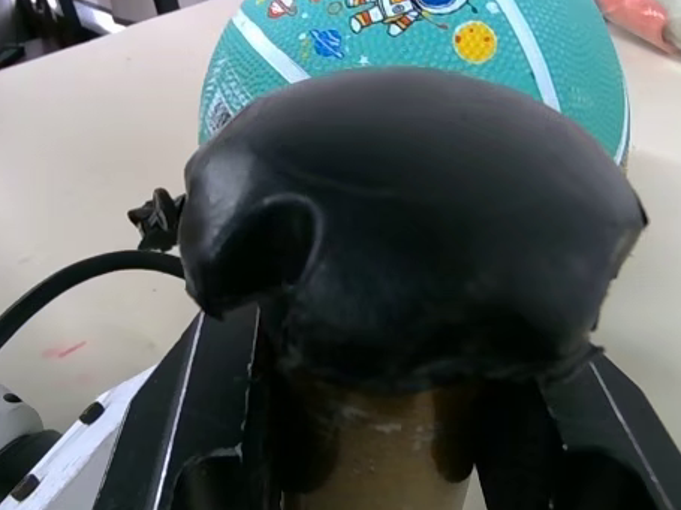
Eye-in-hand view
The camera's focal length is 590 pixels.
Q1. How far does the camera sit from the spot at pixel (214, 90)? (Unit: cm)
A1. 20.6 centimetres

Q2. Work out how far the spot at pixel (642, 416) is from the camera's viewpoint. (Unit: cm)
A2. 6.8 centimetres

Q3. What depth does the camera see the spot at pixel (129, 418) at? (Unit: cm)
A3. 6.4 centimetres

